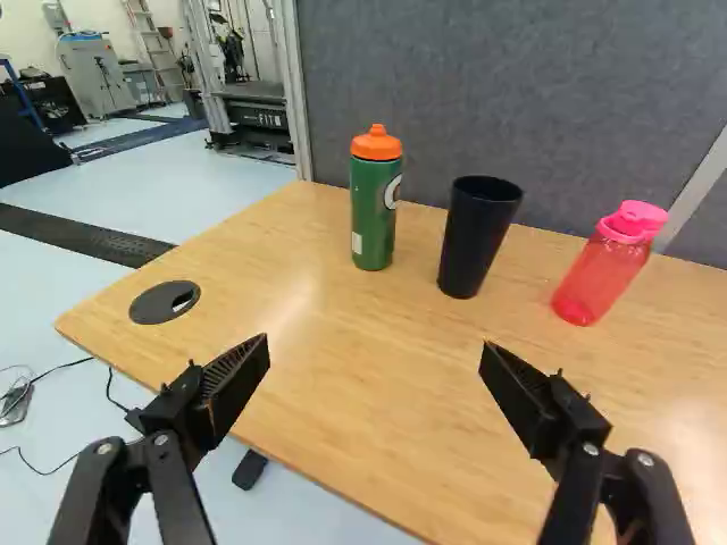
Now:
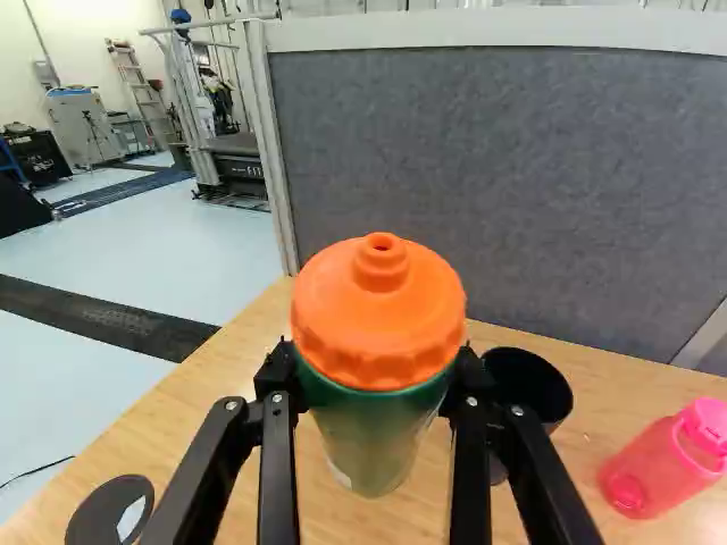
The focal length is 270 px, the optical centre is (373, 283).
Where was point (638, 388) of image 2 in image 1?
hidden
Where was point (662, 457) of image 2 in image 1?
[593, 246]
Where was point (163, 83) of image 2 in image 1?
[172, 30]
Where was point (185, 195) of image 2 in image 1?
[198, 145]
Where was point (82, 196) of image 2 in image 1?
[98, 144]
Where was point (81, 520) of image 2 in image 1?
[141, 301]
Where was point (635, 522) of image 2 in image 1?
[578, 327]
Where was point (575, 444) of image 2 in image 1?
[536, 283]
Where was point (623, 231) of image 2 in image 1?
[599, 114]
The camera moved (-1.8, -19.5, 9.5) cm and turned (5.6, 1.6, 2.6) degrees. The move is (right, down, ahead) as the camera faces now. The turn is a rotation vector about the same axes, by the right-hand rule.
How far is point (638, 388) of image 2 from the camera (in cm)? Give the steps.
Match in image 1: hidden, so can't triangulate
Depth by eye ~ 45.2 cm
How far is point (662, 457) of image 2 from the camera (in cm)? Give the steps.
Match in image 1: (593, 246)
Lens distortion: too large to triangulate
Depth by eye ~ 25.3 cm
